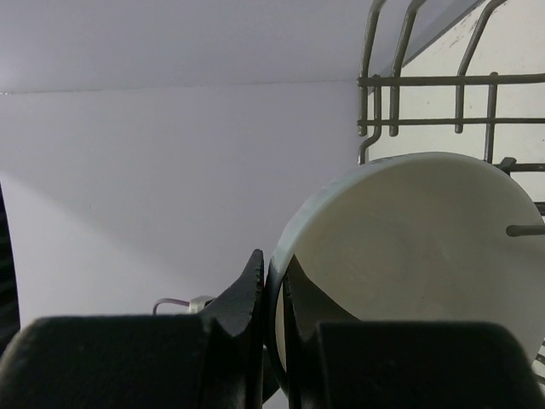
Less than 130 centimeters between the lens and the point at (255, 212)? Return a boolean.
True
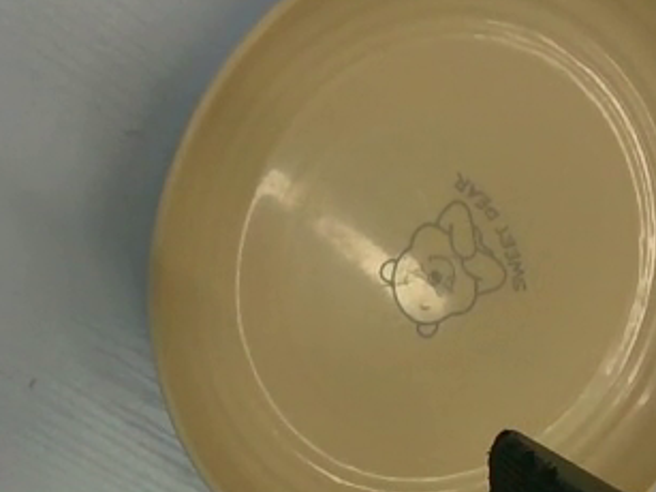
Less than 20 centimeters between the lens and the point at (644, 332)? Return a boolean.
False
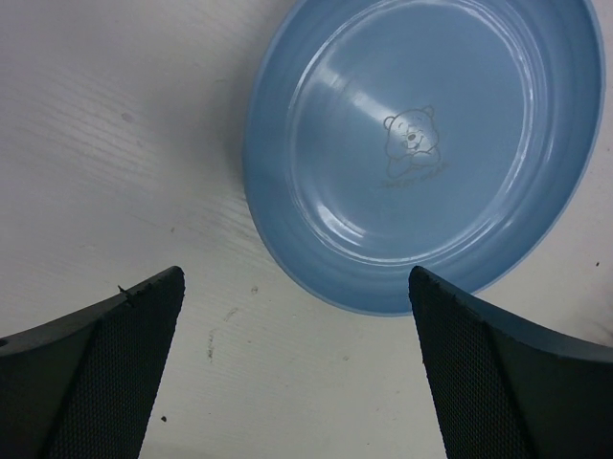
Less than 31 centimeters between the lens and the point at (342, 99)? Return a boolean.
True
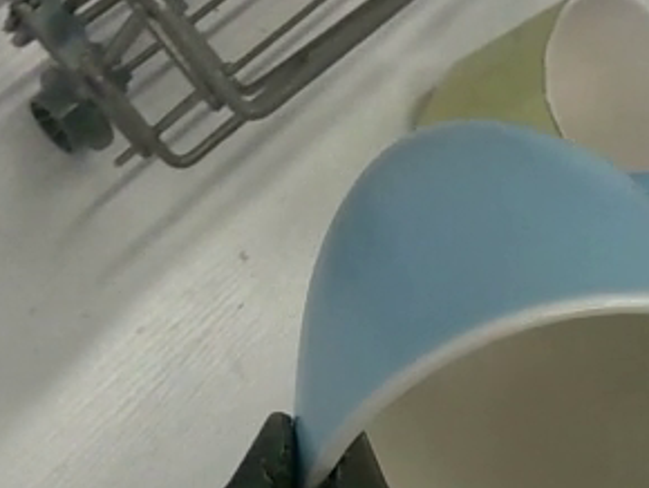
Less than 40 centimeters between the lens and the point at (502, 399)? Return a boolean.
True
